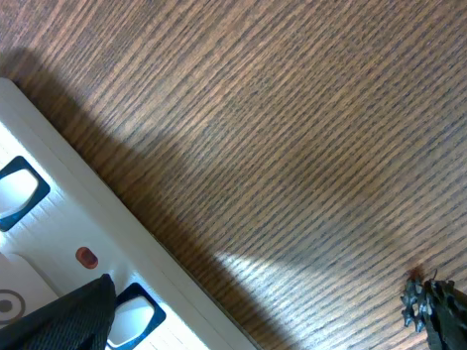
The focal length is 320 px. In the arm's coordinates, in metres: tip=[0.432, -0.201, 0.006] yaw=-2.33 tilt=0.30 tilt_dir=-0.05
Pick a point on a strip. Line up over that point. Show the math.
Strip: at (64, 214)
Spot straight below the gripper: (278, 270)
Gap right in the image ≈ -0.065 m
Gap up in the image ≈ 0.021 m
Image right, in the arm's axes = (cos(yaw), sin(yaw)) = (cos(-2.33), sin(-2.33)) = (-0.688, -0.725)
Image up, in the arm's axes = (-sin(yaw), cos(yaw)) = (0.725, -0.688)
Move = gap right × image right + gap up × image up = -0.065 × (-0.688, -0.725) + 0.021 × (0.725, -0.688) = (0.060, 0.033) m
New position = tip + move = (0.432, -0.201) + (0.060, 0.033) = (0.492, -0.168) m
Distance to move = √(0.060² + 0.033²) = 0.068 m
Already lined up (within 0.02 m)? 0.068 ≥ 0.02, so no
